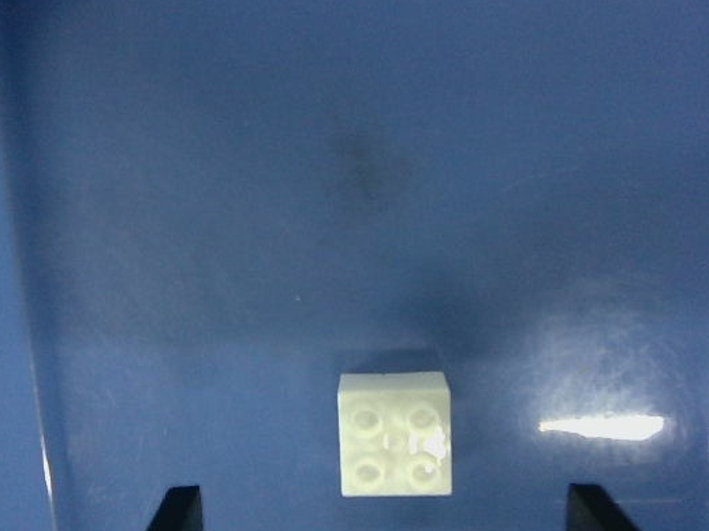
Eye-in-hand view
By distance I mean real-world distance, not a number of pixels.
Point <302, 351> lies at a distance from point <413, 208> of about 58 millimeters.
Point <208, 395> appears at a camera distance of 208 millimeters.
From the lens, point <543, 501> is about 209 millimeters away.
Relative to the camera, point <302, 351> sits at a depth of 205 millimeters.
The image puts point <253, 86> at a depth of 194 millimeters.
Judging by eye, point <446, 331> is 202 millimeters from the camera.
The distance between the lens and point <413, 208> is 197 millimeters.
